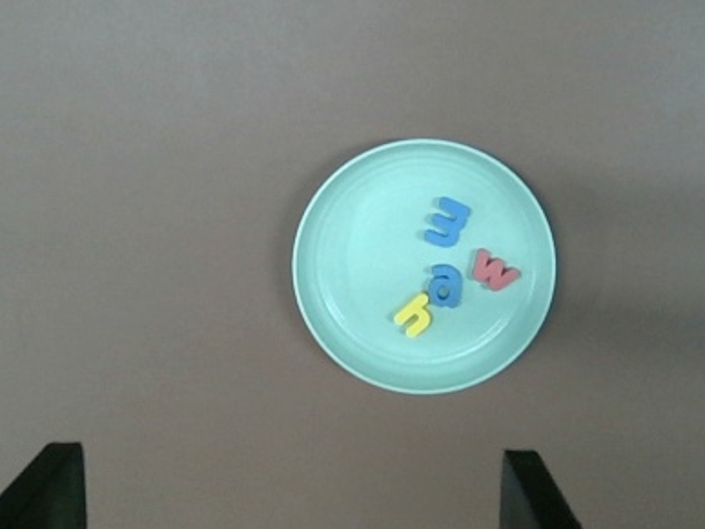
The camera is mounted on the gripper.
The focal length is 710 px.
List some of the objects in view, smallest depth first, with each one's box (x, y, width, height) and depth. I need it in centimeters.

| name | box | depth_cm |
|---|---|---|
| red letter | [472, 248, 49, 44] | 55.0 |
| blue letter | [424, 197, 46, 51] | 55.0 |
| blue letter | [428, 264, 35, 44] | 55.9 |
| yellow letter | [393, 292, 39, 45] | 56.0 |
| turquoise plate | [293, 139, 263, 255] | 56.3 |

